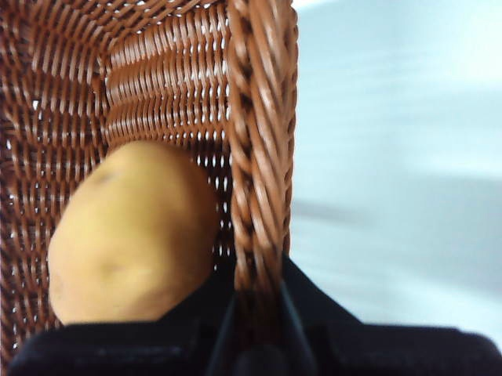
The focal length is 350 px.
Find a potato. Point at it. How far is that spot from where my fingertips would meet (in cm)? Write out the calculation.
Where the fingertips would meet: at (260, 271), depth: about 12.3 cm
Potato: at (130, 231), depth: about 13.0 cm
Forward = object depth - fingertip depth = 13.0 - 12.3 = 0.7 cm
Right of the fingertips: about -4.7 cm
Down from the fingertips: about -1.3 cm
Total distance = sqrt(forward^2 + right^2 + down^2) = sqrt(0.7^2 + (-4.7)^2 + (-1.3)^2) = 4.9 cm
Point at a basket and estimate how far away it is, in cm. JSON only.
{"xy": [258, 141], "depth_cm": 9.6}
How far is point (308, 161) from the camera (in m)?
0.29
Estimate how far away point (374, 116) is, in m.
0.27
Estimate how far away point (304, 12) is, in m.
0.33
